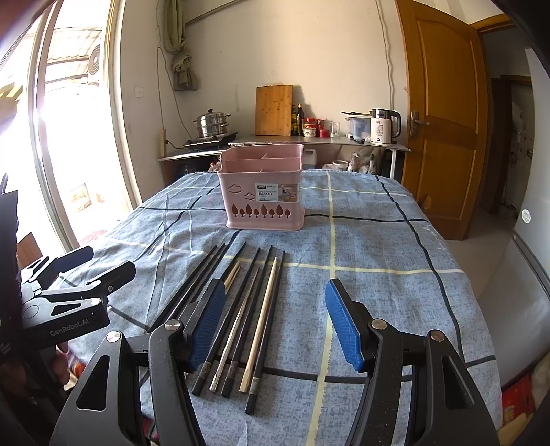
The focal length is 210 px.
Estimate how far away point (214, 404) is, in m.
0.14
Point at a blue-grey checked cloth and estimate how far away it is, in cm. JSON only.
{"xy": [365, 233], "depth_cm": 34.0}
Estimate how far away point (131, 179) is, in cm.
130.8
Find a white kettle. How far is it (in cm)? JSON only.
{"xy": [382, 132], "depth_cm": 107.4}
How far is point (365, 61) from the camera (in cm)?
116.2
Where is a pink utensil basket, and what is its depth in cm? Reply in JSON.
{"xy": [260, 178], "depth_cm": 34.3}
